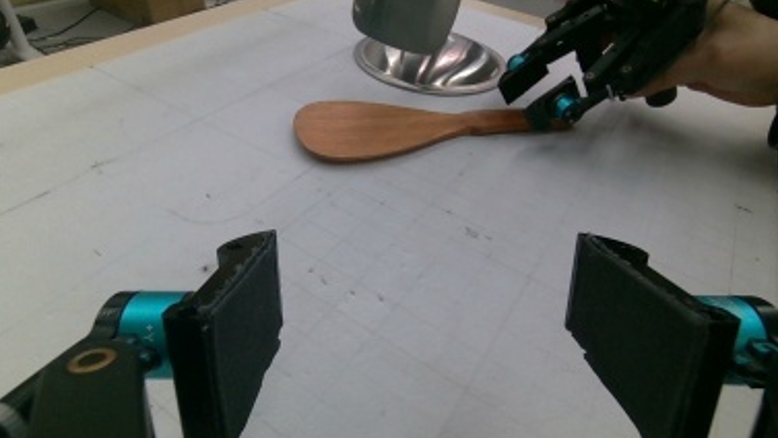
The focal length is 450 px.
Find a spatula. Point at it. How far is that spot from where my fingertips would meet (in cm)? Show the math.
Where the fingertips would meet: at (420, 268), depth ≈ 11.4 cm
Spatula: at (389, 131), depth ≈ 32.1 cm
Forward = object depth − fingertip depth = 32.1 − 11.4 = 20.7 cm
Right of the fingertips ≈ -0.5 cm
Down from the fingertips ≈ -8.5 cm
Straight-line distance = √(forward² + right² + down²) = √(20.7² + (-0.5)² + (-8.5)²) = 22.4 cm
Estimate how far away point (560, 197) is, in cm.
29.5
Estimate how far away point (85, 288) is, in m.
0.211
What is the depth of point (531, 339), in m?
0.212
